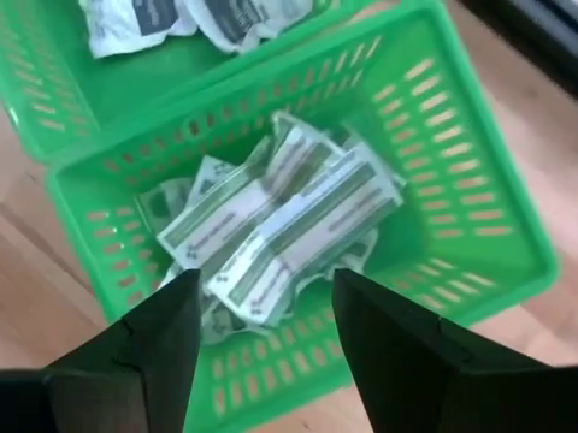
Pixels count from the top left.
Determine if the end effector, advanced 3 centimeters along its pointing direction, would still be short of the green bin seen at (470, 229). True or false?
True.

right shift needed to reach the green bin seen at (470, 229)? True or false?
True.

